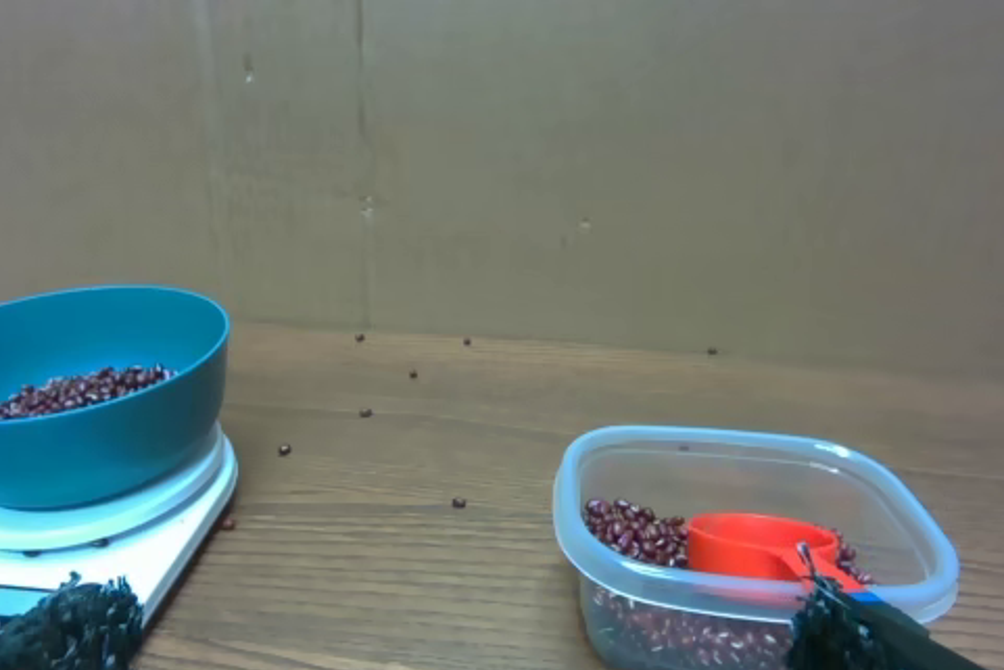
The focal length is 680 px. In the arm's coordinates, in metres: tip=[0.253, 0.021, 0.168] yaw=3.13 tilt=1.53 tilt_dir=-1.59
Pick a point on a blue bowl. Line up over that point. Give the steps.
Blue bowl: at (61, 460)
Spot straight below the gripper: below the picture
Gap right in the picture ≈ -0.182 m
Gap up in the picture ≈ 0.183 m
Picture right, in the arm's axes = (cos(yaw), sin(yaw)) = (cos(3.13), sin(3.13)) = (-1.000, 0.012)
Picture up, in the arm's axes = (-sin(yaw), cos(yaw)) = (-0.012, -1.000)
Move = gap right × picture right + gap up × picture up = -0.182 × (-1.000, 0.012) + 0.183 × (-0.012, -1.000) = (0.180, -0.185) m
Goal = tip + move = (0.253, 0.021) + (0.180, -0.185) = (0.433, -0.164) m
Length of the move = √(0.180² + (-0.185)²) = 0.258 m
Already lined up (within 0.02 m)? 0.258 ≥ 0.02, so no
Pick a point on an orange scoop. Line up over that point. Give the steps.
Orange scoop: at (742, 543)
Spot straight below the gripper: below the picture
Gap right in the picture ≈ 0.118 m
Gap up in the picture ≈ 0.154 m
Picture right, in the arm's axes = (cos(yaw), sin(yaw)) = (cos(3.13), sin(3.13)) = (-1.000, 0.012)
Picture up, in the arm's axes = (-sin(yaw), cos(yaw)) = (-0.012, -1.000)
Move = gap right × picture right + gap up × picture up = 0.118 × (-1.000, 0.012) + 0.154 × (-0.012, -1.000) = (-0.120, -0.153) m
Goal = tip + move = (0.253, 0.021) + (-0.120, -0.153) = (0.133, -0.132) m
Length of the move = √((-0.120)² + (-0.153)²) = 0.194 m
Already lined up (within 0.02 m)? 0.194 ≥ 0.02, so no
